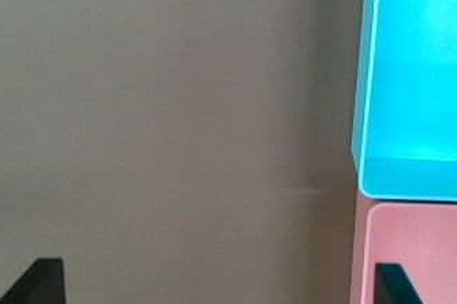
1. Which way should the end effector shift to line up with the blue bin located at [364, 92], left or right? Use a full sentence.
In this image, the blue bin located at [364, 92] sits on the gripper's right.
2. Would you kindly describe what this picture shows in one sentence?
A bright blue bin and a pink bin sit next to each other at the right edge of a plain brownish-grey surface, with the dark tips of a gripper visible at the bottom.
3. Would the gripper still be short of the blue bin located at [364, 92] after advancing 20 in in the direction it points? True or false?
False.
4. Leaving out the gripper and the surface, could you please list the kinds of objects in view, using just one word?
Bins
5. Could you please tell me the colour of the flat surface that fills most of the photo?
Brownish grey
